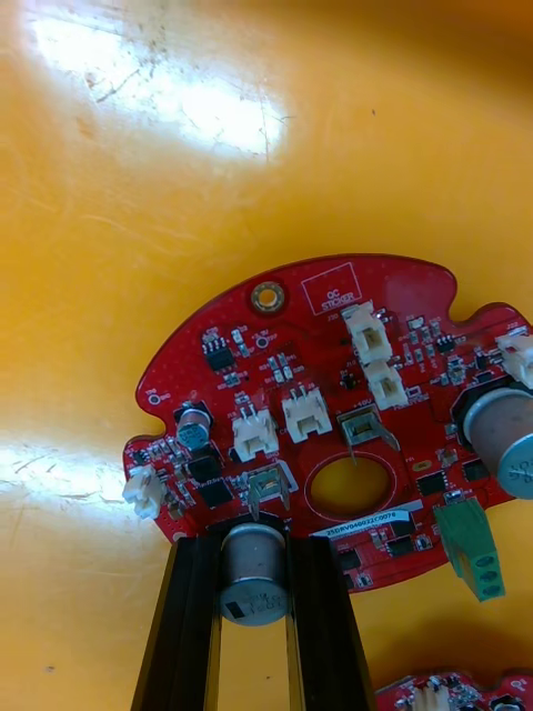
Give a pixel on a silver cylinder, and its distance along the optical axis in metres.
column 252, row 573, 0.089 m
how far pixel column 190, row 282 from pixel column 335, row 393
approximately 0.039 m
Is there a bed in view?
no
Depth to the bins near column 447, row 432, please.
No bins in view, so I can't say.
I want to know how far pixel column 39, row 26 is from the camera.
approximately 0.082 m
